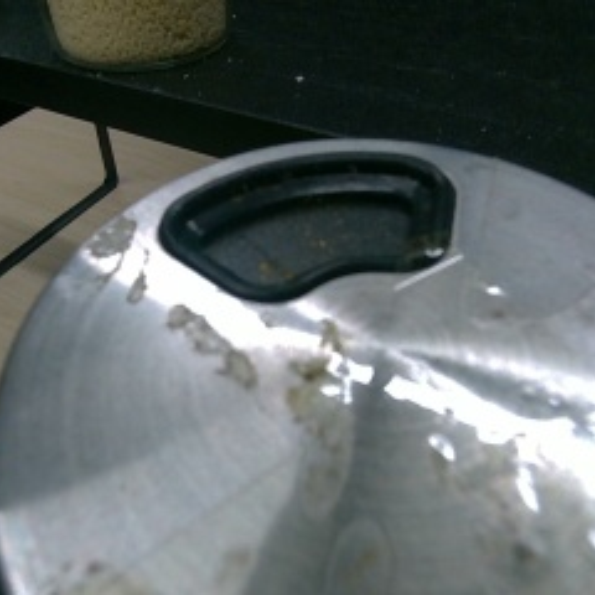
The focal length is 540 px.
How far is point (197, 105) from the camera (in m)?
0.14
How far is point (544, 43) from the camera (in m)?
0.17
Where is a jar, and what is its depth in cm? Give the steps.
Position in the image: (112, 33)
Edge pixels: (53, 34), (224, 34)
Apparent span = 224 - 53 = 171 px
True span ~ 5.0 cm
Depth = focal length * true span / apparent span = 540 * 5.0 / 171 = 15.8 cm
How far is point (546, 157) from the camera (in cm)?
11.9
